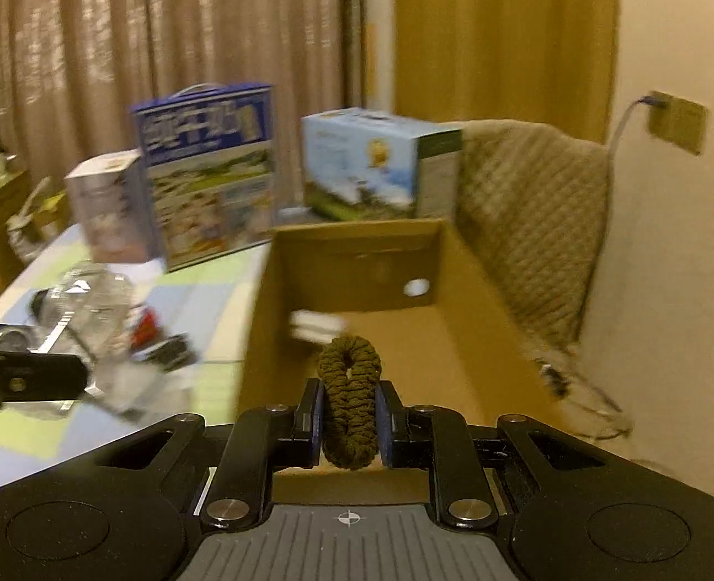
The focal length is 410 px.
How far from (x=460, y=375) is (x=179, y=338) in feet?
1.109

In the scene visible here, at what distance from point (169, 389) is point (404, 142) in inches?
18.20

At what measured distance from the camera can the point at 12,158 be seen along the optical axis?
115.4cm

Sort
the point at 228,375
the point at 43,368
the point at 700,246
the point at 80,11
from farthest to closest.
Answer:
the point at 80,11
the point at 700,246
the point at 228,375
the point at 43,368

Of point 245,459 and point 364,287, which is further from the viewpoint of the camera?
point 364,287

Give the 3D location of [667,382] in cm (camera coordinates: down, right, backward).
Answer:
(17.7, 60.5, -62.3)

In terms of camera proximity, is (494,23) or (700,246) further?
(494,23)

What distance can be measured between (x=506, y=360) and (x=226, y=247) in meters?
0.518

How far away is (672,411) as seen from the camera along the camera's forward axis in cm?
59.8

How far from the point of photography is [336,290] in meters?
0.535

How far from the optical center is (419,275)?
1.754 ft

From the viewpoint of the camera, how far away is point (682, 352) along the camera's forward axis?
584mm

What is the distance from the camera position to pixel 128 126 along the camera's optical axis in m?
1.502

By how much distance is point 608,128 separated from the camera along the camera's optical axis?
0.769 metres

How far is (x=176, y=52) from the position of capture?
134.4cm

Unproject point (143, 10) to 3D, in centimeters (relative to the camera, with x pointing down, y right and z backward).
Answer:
(-110.2, -83.0, -118.7)

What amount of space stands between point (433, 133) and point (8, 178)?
61.13 inches

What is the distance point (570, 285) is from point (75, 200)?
3.472 feet

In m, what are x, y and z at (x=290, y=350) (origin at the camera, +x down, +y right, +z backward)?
(0.070, -0.077, -0.472)

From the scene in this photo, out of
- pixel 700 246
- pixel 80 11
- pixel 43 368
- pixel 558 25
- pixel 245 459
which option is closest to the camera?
pixel 245 459

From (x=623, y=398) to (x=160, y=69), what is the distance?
1.853 m

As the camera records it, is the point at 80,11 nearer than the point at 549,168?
No

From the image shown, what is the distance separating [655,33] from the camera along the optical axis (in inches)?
20.78
